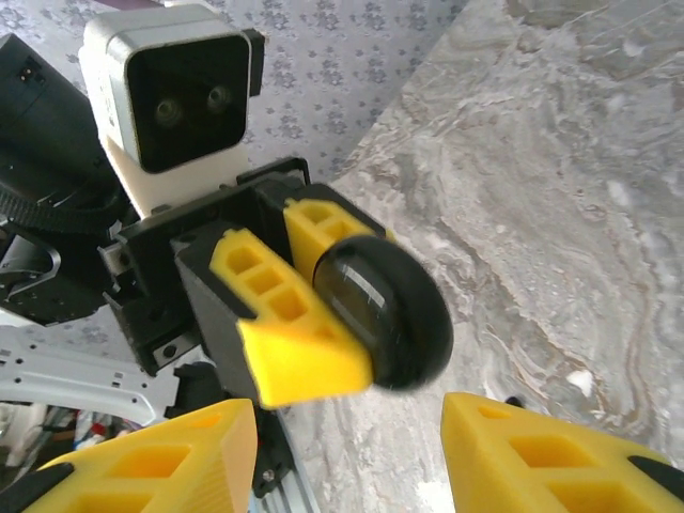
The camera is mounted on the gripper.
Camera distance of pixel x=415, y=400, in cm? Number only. 43.9
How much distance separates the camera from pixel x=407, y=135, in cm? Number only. 65.3
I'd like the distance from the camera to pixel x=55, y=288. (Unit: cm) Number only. 23.6
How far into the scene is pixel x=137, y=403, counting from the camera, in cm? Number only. 47.1
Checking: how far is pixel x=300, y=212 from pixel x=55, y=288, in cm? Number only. 17.2
